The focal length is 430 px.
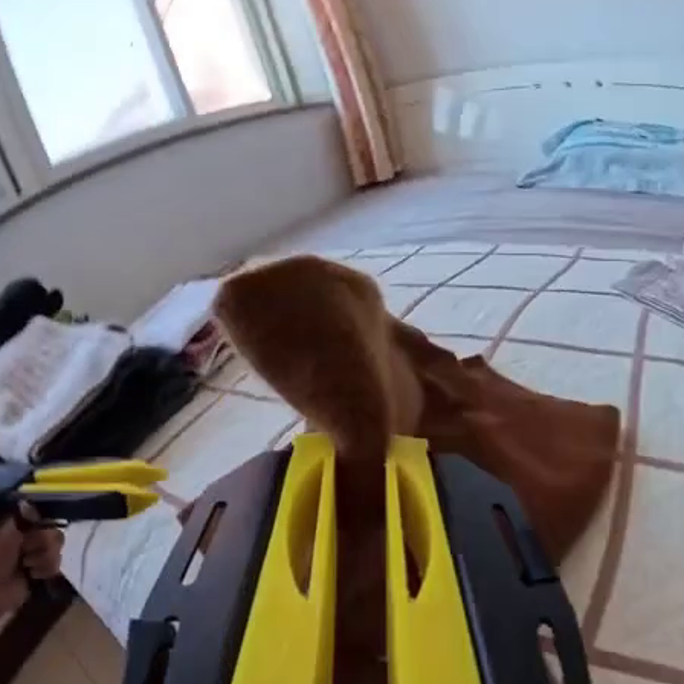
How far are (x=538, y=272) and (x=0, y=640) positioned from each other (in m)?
1.918

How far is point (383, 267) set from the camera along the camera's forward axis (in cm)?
101.9

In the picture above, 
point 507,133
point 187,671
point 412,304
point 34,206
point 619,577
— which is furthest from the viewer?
point 507,133

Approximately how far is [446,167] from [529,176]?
71.0 cm

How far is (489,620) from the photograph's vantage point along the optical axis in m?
0.060

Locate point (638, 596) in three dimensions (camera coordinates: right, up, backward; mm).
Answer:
(208, -157, -212)

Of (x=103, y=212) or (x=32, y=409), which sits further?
(x=103, y=212)

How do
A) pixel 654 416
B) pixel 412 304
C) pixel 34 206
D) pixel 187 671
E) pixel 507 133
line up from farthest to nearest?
pixel 507 133 → pixel 34 206 → pixel 412 304 → pixel 654 416 → pixel 187 671

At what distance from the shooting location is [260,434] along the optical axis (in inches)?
20.74

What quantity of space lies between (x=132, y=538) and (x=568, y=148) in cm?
194.1

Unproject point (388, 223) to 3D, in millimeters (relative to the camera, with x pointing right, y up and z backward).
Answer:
(151, 407, -1476)

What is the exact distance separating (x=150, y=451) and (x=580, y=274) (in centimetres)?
80.4

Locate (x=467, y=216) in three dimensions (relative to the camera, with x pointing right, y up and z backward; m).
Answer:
(0.382, 0.413, -1.339)

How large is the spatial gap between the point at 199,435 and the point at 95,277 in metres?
1.028

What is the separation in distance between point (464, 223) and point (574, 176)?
69.8 centimetres

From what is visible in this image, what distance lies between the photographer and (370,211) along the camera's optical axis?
1760 millimetres

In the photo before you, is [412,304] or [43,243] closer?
[412,304]

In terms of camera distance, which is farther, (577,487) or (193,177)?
(193,177)

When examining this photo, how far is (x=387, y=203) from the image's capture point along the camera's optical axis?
1.805 metres

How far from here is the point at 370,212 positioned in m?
1.738

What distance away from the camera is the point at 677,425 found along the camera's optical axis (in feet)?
1.147

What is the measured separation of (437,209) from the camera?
4.951 ft

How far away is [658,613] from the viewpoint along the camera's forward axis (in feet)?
0.642
